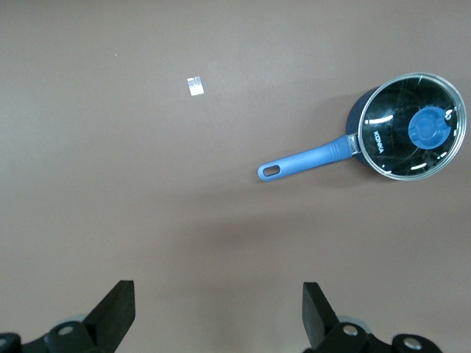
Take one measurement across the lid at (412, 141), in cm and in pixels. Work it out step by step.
Physical size ≈ 17.0 cm
Edges: (412, 73), (412, 179)
Size in pixels = 179 - 73 = 106 px
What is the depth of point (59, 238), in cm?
59.7
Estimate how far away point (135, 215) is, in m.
0.582
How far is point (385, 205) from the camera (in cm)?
56.1
